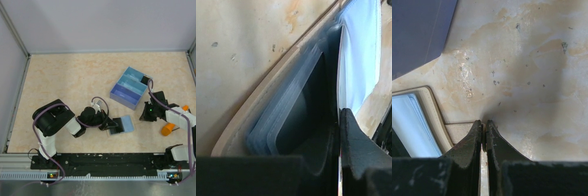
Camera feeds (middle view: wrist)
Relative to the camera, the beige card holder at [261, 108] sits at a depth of 9.9 centimetres.
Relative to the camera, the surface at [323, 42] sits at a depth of 12.7 centimetres.
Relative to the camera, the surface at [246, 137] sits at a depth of 9.6 centimetres.
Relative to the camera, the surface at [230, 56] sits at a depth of 8.6 centimetres.
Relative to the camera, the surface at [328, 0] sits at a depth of 13.0 centimetres.
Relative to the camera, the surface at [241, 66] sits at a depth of 9.1 centimetres.
